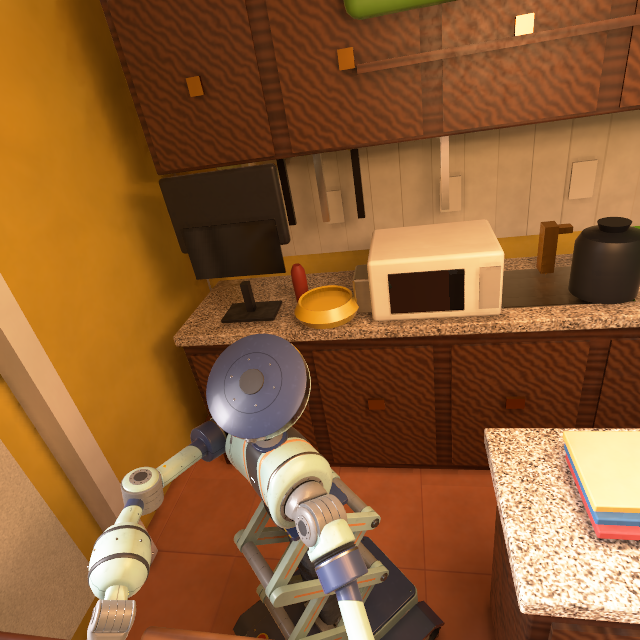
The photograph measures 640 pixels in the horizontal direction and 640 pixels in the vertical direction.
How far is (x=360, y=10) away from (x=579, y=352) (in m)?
1.587

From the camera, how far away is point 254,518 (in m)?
1.367

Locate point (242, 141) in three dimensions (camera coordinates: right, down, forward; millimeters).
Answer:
(-341, -785, 1916)

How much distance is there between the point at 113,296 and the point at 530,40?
6.769ft

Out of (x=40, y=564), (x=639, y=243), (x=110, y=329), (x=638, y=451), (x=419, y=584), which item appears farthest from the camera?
(x=110, y=329)

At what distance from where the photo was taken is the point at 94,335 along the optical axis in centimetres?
203.3

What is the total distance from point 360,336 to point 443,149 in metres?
1.041

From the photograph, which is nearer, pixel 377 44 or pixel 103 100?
pixel 377 44

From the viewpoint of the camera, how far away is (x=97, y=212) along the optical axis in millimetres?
2094

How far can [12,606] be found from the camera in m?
1.396

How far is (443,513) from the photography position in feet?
7.035

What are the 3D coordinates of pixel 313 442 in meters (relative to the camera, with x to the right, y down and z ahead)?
(-0.036, 0.673, 2.393)

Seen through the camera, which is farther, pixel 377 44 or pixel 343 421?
pixel 343 421

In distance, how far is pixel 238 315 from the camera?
220.0cm

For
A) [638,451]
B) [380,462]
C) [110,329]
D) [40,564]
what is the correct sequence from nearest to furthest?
[638,451], [40,564], [110,329], [380,462]

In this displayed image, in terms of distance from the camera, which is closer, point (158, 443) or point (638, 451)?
point (638, 451)

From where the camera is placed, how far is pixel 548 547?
1.025m

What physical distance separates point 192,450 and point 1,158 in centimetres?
132.7

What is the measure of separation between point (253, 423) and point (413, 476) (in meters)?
1.596

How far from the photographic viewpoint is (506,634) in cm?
140.2

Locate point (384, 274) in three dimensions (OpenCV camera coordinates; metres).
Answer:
(0.274, -0.193, 1.847)

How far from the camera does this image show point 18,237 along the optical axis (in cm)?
166.7

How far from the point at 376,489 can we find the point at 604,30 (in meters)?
2.164
